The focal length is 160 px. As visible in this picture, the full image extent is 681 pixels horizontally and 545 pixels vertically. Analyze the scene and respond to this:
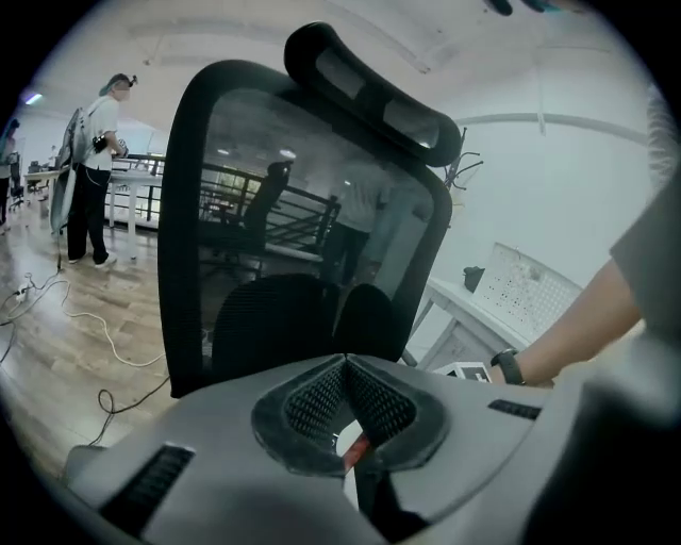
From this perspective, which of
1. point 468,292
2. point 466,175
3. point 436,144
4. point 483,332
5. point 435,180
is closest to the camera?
point 436,144

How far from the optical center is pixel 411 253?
1.103 ft

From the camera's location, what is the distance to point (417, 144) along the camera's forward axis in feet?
0.81

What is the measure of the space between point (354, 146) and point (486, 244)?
1.11m

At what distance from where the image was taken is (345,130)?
0.661 ft

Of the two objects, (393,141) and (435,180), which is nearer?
(393,141)

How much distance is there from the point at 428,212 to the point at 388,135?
0.18 metres

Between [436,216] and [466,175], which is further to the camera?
[466,175]

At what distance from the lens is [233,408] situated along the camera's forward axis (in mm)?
52

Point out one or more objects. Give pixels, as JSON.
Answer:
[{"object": "person", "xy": [97, 161]}]

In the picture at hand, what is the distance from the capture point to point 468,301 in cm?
46.7

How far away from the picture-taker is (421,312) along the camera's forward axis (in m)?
0.64

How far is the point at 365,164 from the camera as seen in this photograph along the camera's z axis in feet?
0.78

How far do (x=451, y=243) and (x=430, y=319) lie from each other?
609 mm

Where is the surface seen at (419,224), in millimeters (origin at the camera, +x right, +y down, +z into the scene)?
(167, -109, 327)

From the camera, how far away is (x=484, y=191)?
2.799ft

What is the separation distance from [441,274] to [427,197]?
984 millimetres

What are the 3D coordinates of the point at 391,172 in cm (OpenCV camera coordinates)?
(8.7, -18.6, 26.3)
